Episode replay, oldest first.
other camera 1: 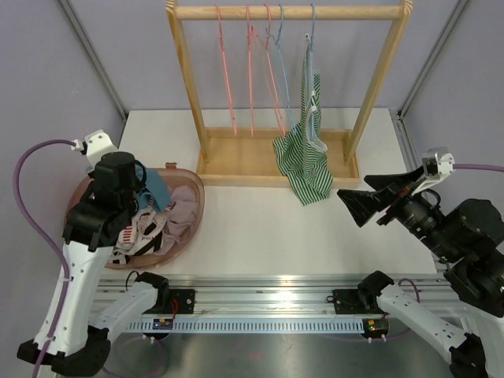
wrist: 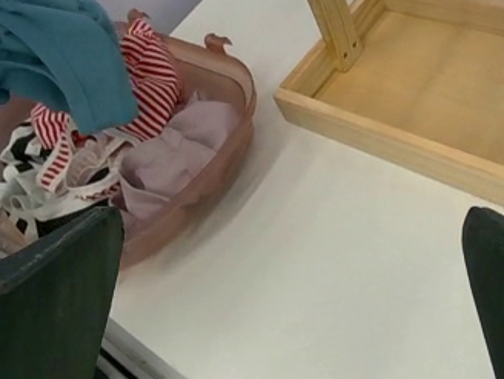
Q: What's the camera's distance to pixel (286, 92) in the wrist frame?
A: It's 74.1 centimetres away.
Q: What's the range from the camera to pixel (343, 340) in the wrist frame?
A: Approximately 58.8 centimetres.
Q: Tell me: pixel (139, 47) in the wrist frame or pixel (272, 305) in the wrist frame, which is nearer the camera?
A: Pixel (272, 305) in the wrist frame is closer.
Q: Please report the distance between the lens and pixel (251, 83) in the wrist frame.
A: It's 69.2 centimetres away.
